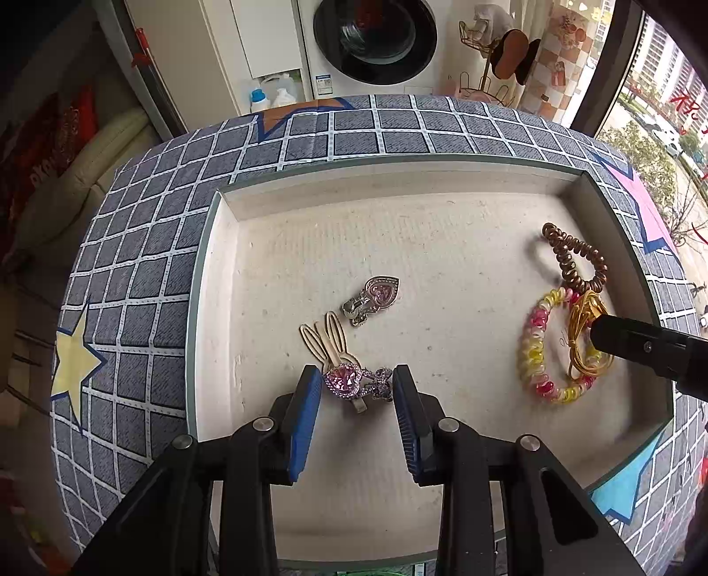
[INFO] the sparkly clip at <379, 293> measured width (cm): 1.4
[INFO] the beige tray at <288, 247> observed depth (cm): 16.7
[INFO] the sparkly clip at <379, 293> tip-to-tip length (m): 0.034
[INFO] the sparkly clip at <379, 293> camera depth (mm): 143
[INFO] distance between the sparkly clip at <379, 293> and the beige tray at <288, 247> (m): 0.067
